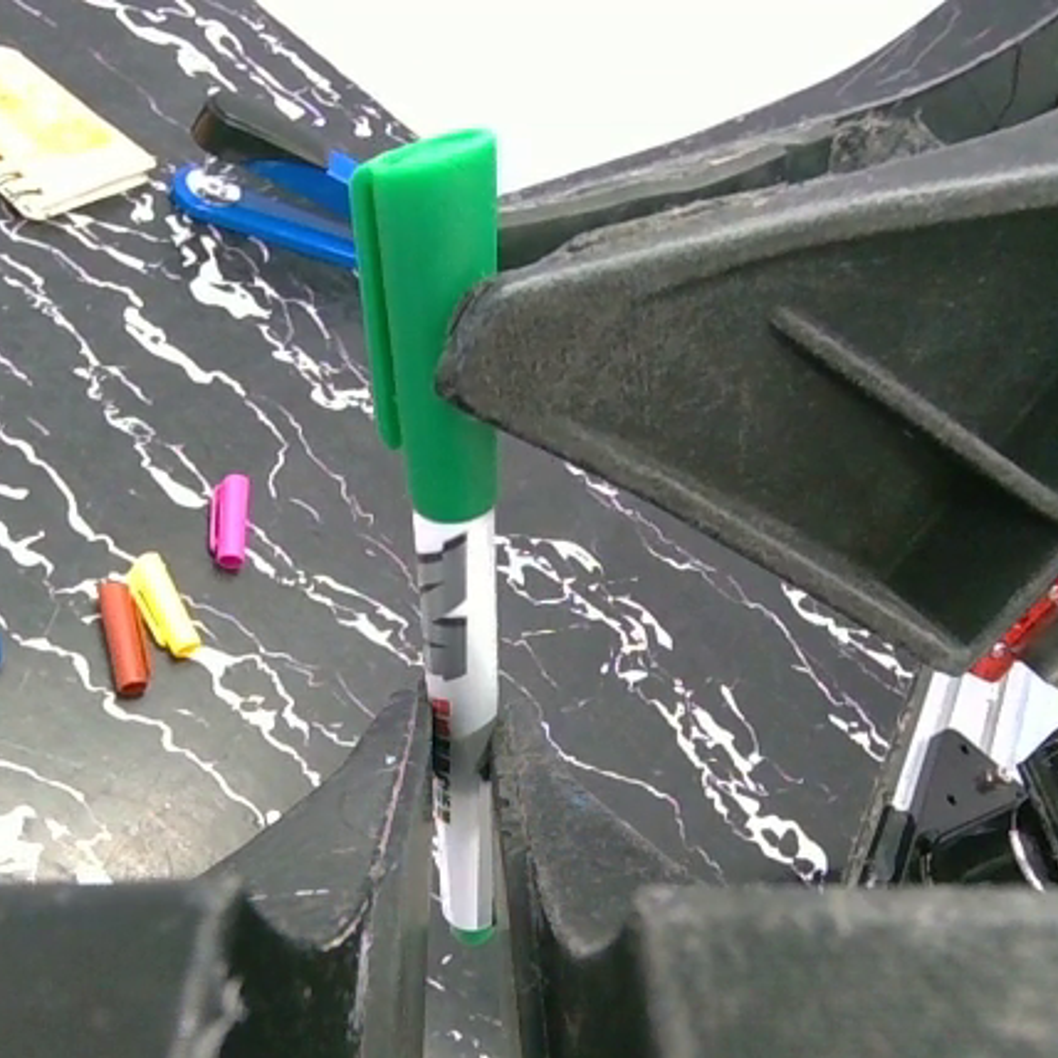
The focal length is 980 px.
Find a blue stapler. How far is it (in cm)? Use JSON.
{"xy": [280, 191], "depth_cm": 52.2}
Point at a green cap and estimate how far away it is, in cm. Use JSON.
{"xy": [423, 198], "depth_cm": 9.1}
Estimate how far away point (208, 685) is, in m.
0.366
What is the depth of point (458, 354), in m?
0.094
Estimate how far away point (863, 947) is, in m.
0.033
